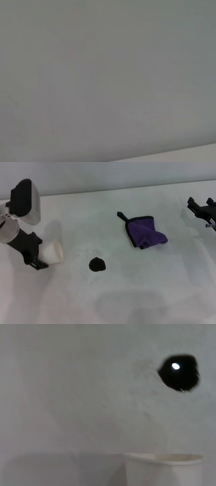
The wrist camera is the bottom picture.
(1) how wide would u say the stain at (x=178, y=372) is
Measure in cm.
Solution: ~4.6 cm
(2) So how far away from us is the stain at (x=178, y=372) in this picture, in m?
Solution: ~0.244 m
